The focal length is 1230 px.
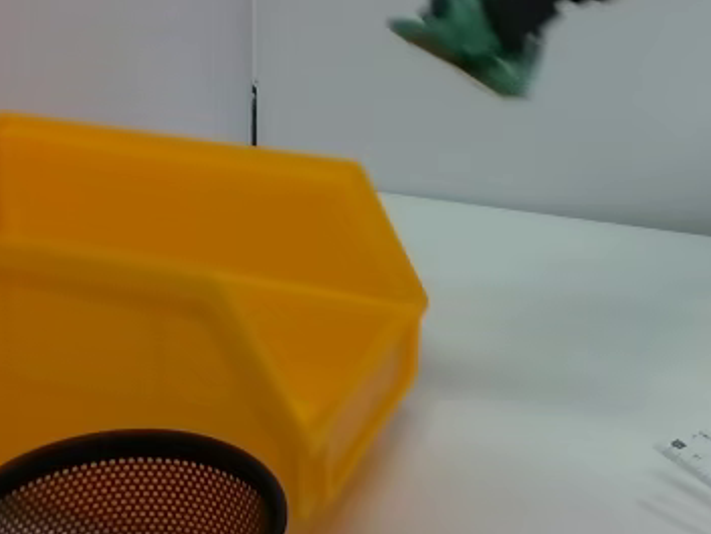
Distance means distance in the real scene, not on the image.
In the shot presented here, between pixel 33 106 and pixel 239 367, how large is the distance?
259 mm

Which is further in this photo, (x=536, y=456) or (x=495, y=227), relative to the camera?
(x=495, y=227)

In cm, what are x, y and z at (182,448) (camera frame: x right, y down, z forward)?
(-4.9, 5.1, 35.4)

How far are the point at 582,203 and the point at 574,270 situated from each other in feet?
0.36

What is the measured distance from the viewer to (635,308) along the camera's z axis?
27.26 inches

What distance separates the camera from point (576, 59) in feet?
2.64

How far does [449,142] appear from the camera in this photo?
33.46 inches

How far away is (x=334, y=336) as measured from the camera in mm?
556

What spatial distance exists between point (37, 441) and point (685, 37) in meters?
0.49

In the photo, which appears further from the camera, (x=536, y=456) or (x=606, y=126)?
(x=606, y=126)

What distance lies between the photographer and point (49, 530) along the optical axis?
349 millimetres

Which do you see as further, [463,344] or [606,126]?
[606,126]

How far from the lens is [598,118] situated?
81.4 centimetres

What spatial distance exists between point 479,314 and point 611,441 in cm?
14.4

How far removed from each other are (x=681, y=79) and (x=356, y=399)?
0.41 metres

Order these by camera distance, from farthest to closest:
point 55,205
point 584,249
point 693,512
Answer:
1. point 584,249
2. point 55,205
3. point 693,512

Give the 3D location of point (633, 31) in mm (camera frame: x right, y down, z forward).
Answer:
(180, -153, 787)

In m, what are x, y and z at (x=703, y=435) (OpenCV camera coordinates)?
(0.151, 0.073, 0.529)

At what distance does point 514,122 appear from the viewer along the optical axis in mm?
831

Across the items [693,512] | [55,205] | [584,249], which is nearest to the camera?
[693,512]

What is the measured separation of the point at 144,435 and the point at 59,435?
133 millimetres

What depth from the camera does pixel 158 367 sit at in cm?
44.4

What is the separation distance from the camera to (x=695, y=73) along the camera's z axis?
0.79 m
